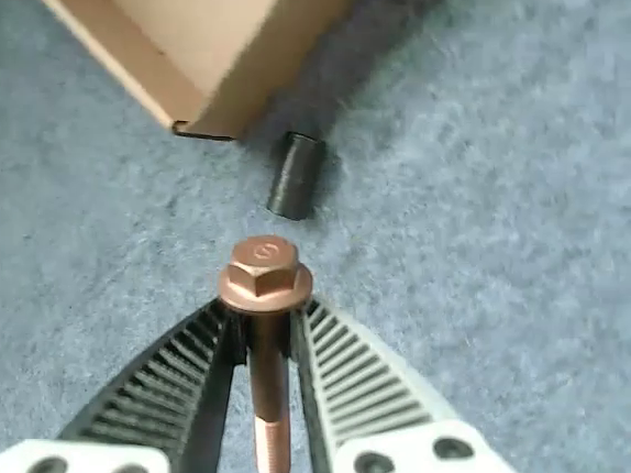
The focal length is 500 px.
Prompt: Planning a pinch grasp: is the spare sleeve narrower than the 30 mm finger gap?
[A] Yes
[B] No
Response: [A]

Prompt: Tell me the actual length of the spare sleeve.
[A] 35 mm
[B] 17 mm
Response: [A]

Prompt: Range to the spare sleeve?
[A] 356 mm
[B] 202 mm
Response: [B]

